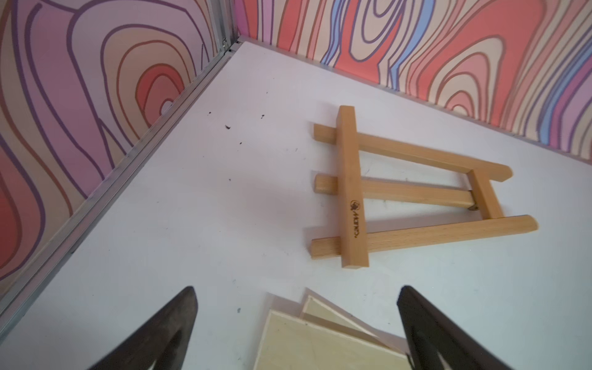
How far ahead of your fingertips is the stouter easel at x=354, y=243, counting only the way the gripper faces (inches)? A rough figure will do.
Looks like 4in.

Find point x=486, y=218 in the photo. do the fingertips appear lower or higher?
The fingertips are lower in the photo.

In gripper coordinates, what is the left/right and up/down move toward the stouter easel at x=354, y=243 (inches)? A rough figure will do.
Move 2in right and 2in down.

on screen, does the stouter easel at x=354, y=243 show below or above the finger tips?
In the camera image, the stouter easel at x=354, y=243 is above the finger tips.

